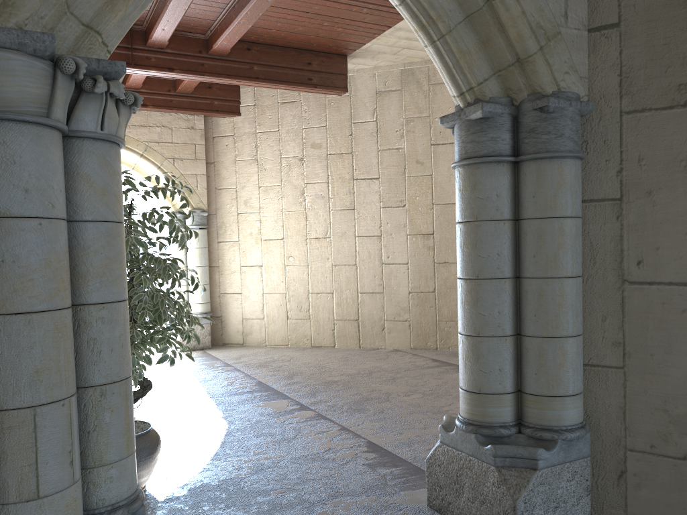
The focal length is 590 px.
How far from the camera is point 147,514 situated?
274 cm

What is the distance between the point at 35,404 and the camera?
146 cm

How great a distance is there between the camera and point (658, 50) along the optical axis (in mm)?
2267

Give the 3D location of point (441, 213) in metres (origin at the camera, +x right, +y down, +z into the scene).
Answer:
(1.13, -0.83, 6.86)

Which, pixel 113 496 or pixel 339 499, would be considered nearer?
pixel 113 496

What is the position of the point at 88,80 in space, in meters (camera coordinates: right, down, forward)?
(-0.69, -0.55, 1.60)

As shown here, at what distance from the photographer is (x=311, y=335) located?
742cm

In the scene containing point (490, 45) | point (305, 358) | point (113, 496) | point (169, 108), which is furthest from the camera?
point (169, 108)

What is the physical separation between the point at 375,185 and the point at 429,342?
6.47 ft

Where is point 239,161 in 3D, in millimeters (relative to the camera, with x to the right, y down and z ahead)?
(-1328, -1578, 7564)

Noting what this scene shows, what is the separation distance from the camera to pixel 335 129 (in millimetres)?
7160

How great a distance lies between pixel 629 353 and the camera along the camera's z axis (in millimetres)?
2389

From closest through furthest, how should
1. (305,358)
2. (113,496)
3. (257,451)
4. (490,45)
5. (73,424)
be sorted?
(73,424) → (113,496) → (490,45) → (257,451) → (305,358)

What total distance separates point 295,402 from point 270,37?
11.8 ft

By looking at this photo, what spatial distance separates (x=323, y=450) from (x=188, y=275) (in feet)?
14.8

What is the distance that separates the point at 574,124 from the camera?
2.28 m

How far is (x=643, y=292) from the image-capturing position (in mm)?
2346

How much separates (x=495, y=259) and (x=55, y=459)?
1.67 m

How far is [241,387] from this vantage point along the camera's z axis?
5.29 metres

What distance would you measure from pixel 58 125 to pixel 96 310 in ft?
1.66

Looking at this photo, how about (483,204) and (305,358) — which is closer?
(483,204)

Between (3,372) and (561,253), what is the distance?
1.90 metres

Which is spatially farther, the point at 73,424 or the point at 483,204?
the point at 483,204
